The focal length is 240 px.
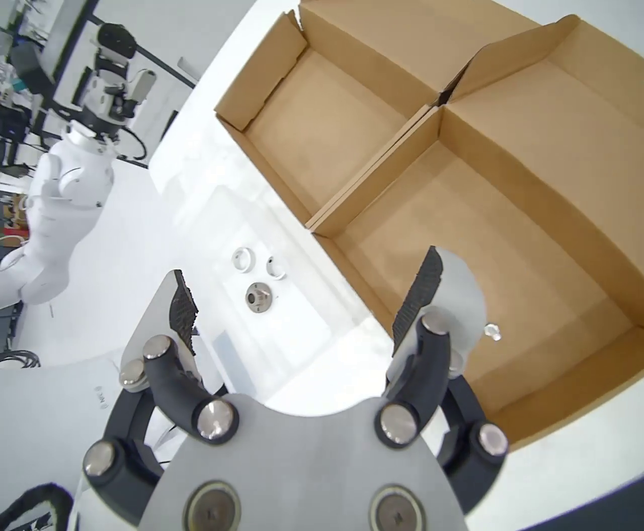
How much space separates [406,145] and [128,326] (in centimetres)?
246.4

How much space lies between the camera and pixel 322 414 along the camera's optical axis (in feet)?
1.236

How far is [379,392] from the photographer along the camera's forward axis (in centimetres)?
33.8

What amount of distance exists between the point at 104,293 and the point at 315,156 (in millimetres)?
2716

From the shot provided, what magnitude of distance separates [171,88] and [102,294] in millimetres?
2312

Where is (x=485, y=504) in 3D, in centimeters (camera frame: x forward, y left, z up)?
(25.9, -22.2, -30.5)

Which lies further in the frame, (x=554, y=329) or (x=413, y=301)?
(x=554, y=329)

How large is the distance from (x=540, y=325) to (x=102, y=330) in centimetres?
301.0

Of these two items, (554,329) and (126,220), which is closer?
(554,329)

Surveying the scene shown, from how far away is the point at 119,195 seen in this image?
7.391 feet

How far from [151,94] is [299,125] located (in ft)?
2.095

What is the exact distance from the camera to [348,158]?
1.244 feet

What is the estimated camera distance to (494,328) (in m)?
0.267

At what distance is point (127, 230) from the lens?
214.0 centimetres

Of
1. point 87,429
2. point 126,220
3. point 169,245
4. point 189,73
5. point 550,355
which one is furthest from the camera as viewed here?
point 126,220

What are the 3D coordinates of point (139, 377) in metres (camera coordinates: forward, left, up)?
(0.073, 0.052, -0.037)

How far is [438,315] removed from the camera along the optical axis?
7.8 cm

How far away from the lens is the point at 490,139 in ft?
0.762

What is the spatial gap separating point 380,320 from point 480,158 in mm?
224

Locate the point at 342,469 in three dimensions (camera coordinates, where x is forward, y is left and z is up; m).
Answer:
(0.049, -0.008, -0.045)

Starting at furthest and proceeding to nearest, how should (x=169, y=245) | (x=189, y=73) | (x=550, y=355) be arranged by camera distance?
(x=169, y=245) > (x=189, y=73) > (x=550, y=355)

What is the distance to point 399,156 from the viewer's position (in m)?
0.298

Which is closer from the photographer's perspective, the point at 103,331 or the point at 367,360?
the point at 367,360
